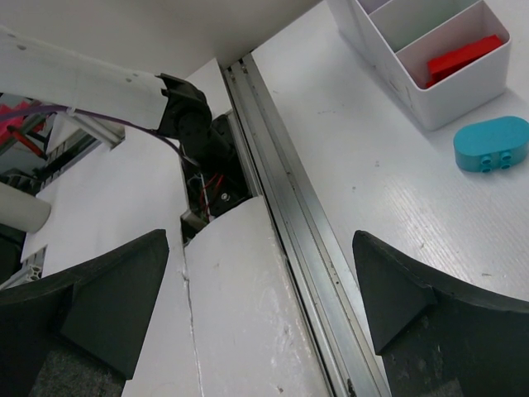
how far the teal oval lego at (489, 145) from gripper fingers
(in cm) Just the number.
27.0

